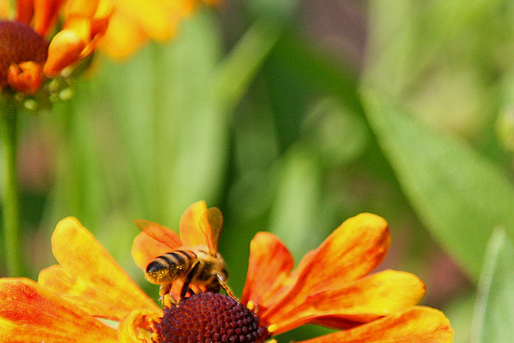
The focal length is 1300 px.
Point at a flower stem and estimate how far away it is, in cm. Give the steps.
Pixel: (10, 191)
Edges: (7, 107), (14, 276)
Span in pixels = √((14 − 7)² + (276 − 107)²) = 169 px
True span ≈ 2.5 cm
Distance from the camera = focal length × true span / span in pixels = 1300 × 2.5 / 169 = 19.2 cm
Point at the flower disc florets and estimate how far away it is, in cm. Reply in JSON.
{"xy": [212, 334], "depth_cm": 17.1}
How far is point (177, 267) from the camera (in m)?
0.179
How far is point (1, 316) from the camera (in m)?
0.167
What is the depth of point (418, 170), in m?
0.229
